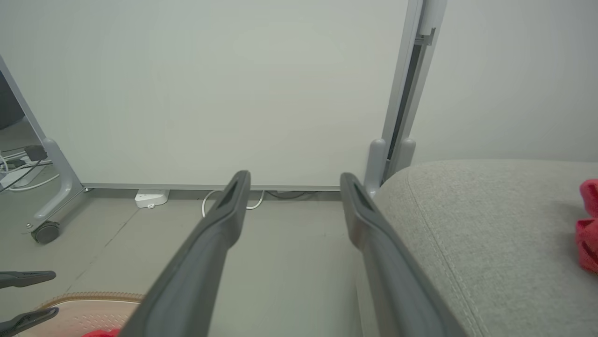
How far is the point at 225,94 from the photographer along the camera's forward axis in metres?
0.558

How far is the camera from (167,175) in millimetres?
700

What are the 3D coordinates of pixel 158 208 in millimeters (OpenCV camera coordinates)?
(-456, 137, 743)

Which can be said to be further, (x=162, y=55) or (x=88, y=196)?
(x=88, y=196)

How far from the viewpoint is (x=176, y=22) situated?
1.557 feet

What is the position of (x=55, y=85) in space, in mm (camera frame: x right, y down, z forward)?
(-618, -207, 553)

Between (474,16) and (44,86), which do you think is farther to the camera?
(44,86)

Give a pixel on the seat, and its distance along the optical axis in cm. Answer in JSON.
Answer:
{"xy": [491, 225], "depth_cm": 21.4}

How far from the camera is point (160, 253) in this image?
0.602 meters

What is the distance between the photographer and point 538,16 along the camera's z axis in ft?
1.435

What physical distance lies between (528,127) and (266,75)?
69.6cm

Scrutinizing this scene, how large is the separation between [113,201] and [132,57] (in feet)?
1.712

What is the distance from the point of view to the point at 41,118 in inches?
23.86

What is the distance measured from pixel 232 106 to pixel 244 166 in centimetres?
17.8

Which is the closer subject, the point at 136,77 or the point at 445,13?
the point at 445,13

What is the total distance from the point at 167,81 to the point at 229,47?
17.8 cm

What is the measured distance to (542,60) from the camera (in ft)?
1.590

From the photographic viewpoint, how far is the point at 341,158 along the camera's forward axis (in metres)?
0.651

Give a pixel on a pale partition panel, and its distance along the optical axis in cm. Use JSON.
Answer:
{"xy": [210, 93], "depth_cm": 55.8}
